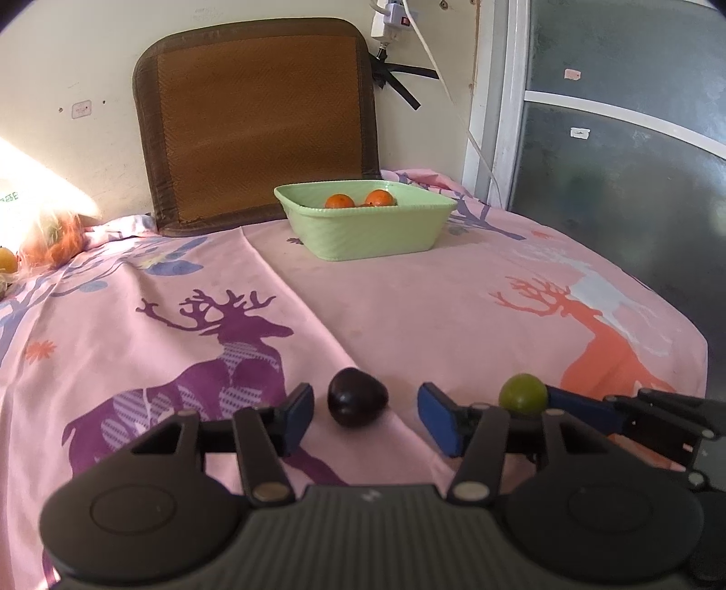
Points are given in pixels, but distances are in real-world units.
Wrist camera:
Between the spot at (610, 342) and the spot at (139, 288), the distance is 40.4 cm.
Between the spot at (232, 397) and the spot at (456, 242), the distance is 31.3 cm.
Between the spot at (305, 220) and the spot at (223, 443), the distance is 24.0 cm.
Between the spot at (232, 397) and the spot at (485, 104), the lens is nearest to the spot at (232, 397).
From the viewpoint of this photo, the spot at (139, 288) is 23.7 cm away.
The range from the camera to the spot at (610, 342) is 23.6 cm.
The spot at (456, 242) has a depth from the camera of 38.8 cm.
